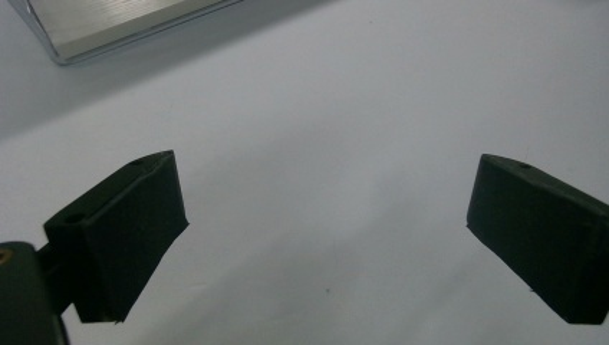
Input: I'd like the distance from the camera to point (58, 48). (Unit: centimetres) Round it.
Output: approx. 19 centimetres
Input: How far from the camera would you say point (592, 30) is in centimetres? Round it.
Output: approx. 23 centimetres
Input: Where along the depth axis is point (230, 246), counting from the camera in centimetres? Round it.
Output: approx. 14 centimetres
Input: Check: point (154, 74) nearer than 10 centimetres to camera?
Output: no
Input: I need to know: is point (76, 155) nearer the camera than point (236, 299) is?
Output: no
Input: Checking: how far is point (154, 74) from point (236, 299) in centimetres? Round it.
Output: approx. 15 centimetres
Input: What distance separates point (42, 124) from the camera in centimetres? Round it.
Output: approx. 18 centimetres
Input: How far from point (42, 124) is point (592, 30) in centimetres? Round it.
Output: approx. 38 centimetres
